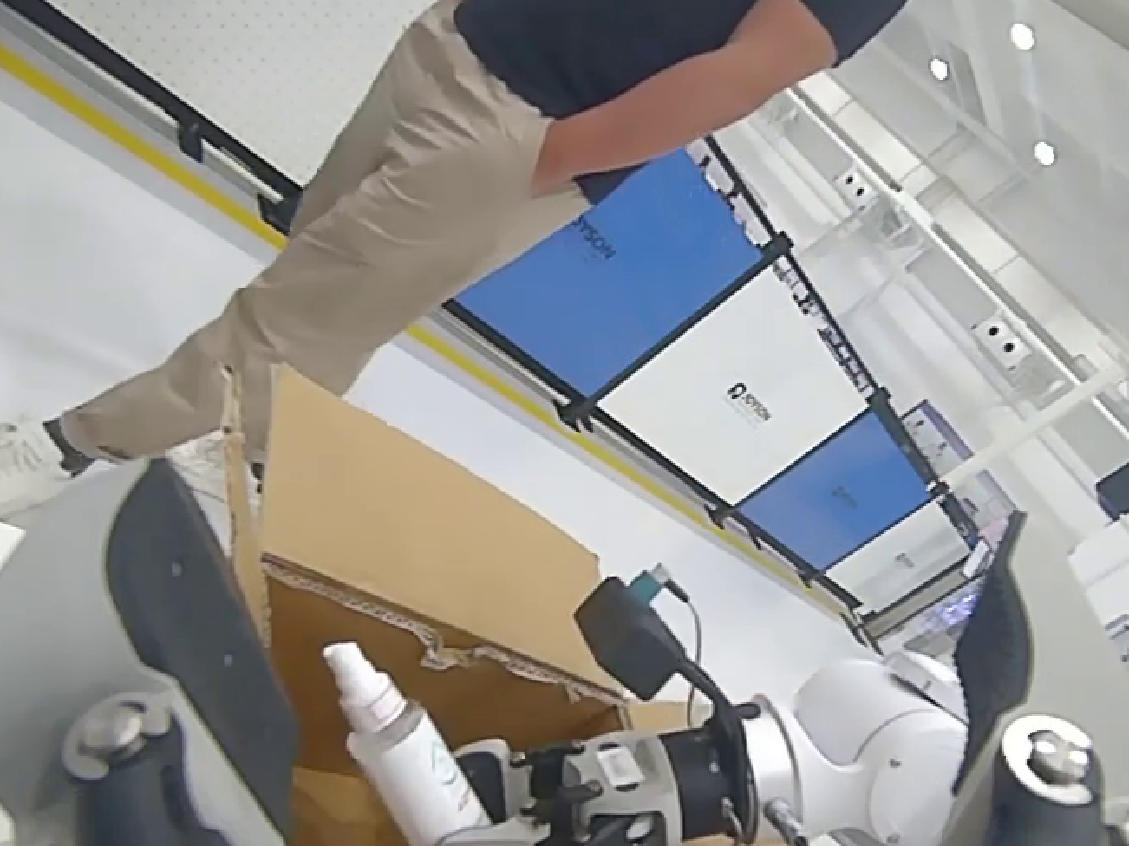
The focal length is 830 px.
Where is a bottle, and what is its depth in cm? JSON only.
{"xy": [399, 748], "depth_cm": 39.1}
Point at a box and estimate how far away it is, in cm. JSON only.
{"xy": [408, 555], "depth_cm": 46.6}
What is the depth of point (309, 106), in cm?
222.9
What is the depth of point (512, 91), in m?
1.047
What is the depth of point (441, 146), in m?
1.044
